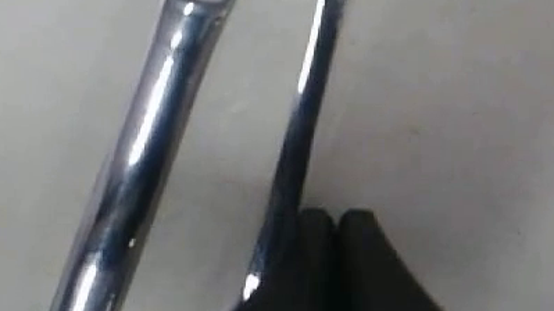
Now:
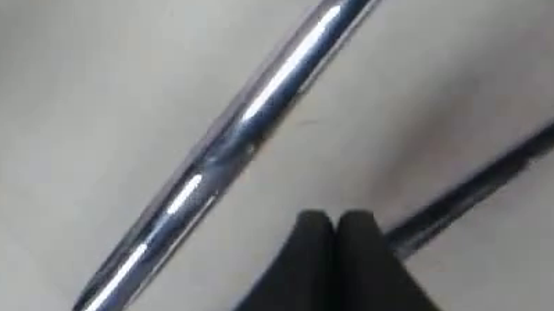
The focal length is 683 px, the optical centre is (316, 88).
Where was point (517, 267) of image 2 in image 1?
hidden
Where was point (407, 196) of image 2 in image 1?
hidden
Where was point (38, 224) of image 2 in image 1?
out of view
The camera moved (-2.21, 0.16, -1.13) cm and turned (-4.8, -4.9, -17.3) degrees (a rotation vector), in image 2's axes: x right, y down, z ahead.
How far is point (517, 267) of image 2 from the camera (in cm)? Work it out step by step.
Match in image 1: hidden, so can't triangulate
Depth by eye ≈ 14.2 cm
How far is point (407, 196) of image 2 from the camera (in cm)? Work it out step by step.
Match in image 1: hidden, so can't triangulate
Depth by eye ≈ 14.3 cm
